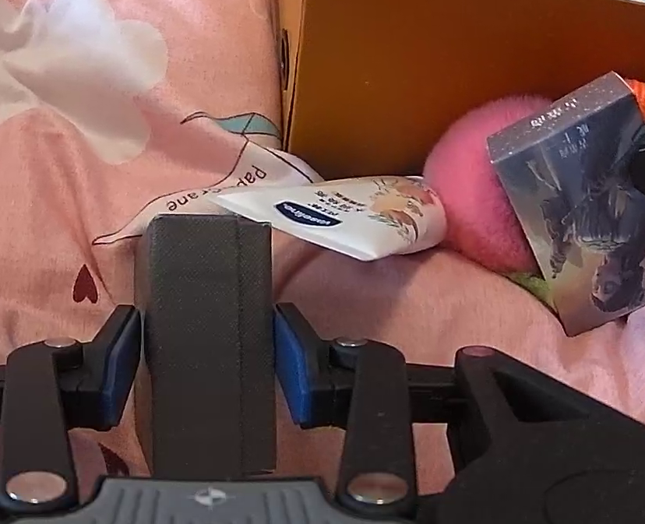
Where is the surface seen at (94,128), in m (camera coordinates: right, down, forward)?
(-0.103, -0.060, 0.246)

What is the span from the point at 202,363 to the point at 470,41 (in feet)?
0.47

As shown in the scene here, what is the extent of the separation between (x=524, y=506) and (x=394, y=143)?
7.88 inches

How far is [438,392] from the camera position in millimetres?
98

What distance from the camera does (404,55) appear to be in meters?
0.20

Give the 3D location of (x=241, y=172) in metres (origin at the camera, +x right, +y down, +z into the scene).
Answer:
(-0.033, -0.037, 0.236)

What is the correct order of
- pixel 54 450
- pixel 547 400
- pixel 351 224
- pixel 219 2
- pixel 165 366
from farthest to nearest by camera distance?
pixel 219 2 > pixel 351 224 > pixel 165 366 > pixel 547 400 > pixel 54 450

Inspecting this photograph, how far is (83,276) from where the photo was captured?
0.674 feet

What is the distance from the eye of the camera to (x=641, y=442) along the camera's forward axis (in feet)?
0.23

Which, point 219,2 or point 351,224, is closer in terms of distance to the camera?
point 351,224

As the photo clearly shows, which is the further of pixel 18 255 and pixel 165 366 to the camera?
pixel 18 255

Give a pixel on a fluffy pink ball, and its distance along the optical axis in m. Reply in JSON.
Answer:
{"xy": [468, 174], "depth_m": 0.219}

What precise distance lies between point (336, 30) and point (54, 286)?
5.44 inches

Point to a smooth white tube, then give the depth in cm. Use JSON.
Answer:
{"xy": [336, 209], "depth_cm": 18.6}

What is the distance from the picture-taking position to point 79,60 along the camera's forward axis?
0.24m

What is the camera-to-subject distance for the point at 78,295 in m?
0.20

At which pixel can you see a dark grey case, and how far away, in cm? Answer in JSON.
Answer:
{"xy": [211, 330], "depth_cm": 14.5}

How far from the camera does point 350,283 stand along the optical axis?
0.702 ft

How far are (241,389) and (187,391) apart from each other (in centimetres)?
1.4

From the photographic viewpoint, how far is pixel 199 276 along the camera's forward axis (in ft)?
0.48
